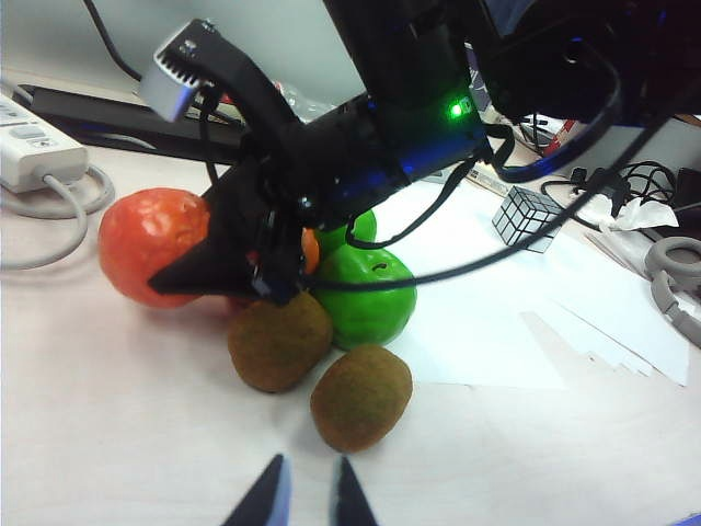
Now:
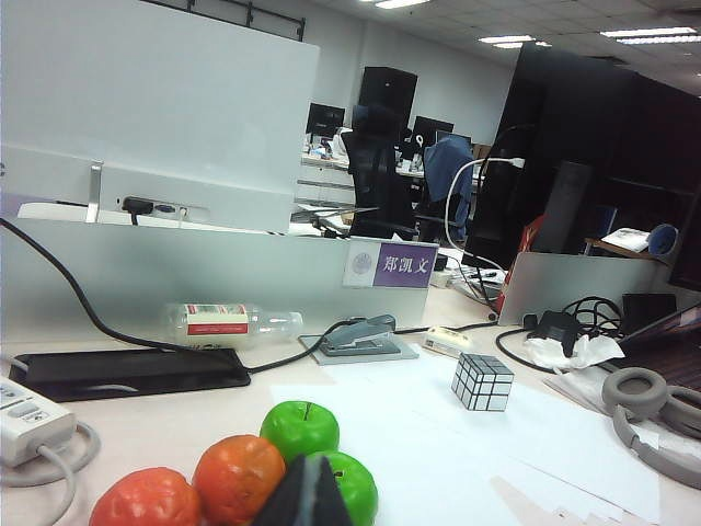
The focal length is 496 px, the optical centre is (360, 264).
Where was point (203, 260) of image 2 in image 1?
[240, 15]
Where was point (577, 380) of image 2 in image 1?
[620, 241]
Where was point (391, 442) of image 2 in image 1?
[426, 258]
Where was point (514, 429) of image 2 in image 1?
[552, 272]
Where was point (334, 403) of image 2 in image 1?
hidden
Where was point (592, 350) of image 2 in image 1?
[642, 213]
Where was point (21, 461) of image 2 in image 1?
[25, 189]
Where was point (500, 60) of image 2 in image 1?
out of view
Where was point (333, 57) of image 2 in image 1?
out of view
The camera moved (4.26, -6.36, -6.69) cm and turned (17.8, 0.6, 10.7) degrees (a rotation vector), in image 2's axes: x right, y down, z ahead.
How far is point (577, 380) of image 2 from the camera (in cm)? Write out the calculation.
Same point in image 1: (620, 241)
Lens distortion: small
Corrected for the turn = (620, 241) rotated by (-17.8, -0.6, -10.7) degrees = (624, 348)
Shift in x = 624 - 577 = 47 px
Pixels from centre = 624 - 360 = 264 px
Depth = (focal length * move right - pixels from centre * move ahead) / shift = (496 * 4.26 - 264 * (-6.69)) / 47 = (2112.96 - (-1766.16)) / 47 = 3879.12 / 47 = 82.5 cm
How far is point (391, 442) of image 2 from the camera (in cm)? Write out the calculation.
Same point in image 1: (426, 258)
Lens distortion: small
Corrected for the turn = (426, 258) rotated by (-17.8, -0.6, -10.7) degrees = (436, 403)
Shift in x = 436 - 391 = 45 px
Pixels from centre = 436 - 360 = 76 px
Depth = (focal length * move right - pixels from centre * move ahead) / shift = (496 * 4.26 - 76 * (-6.69)) / 45 = (2112.96 - (-508.44)) / 45 = 2621.4 / 45 = 58.3 cm
